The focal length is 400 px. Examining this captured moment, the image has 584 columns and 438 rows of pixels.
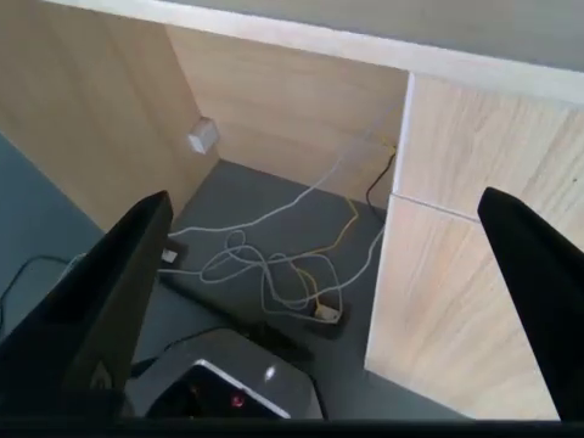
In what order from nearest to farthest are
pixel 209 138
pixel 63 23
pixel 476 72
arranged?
pixel 476 72 < pixel 63 23 < pixel 209 138

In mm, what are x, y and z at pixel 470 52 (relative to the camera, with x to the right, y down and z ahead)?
(110, -103, 245)

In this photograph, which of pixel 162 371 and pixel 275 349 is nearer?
pixel 162 371

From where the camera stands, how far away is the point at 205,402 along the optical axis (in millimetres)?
932

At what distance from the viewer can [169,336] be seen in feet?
4.30

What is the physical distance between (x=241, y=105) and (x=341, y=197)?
47.5cm

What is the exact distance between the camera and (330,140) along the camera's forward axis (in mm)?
1228

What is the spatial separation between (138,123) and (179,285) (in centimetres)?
55.5

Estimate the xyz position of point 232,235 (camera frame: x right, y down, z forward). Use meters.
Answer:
(-0.215, 0.059, 1.446)

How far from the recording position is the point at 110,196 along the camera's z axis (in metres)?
1.18

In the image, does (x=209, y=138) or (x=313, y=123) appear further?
(x=209, y=138)

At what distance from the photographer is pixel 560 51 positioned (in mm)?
237

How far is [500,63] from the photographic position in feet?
0.77

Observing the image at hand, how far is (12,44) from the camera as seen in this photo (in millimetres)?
808

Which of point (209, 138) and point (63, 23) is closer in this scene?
point (63, 23)

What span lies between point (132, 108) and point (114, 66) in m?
0.13

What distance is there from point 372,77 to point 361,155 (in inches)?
11.57

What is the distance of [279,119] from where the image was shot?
1.25m

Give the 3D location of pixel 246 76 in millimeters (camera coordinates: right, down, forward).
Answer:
(-134, -414, 1159)

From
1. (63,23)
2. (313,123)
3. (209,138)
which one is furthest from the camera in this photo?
(209,138)

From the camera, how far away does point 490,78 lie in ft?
0.78

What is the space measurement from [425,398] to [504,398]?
37.8 centimetres

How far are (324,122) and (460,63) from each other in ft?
3.12
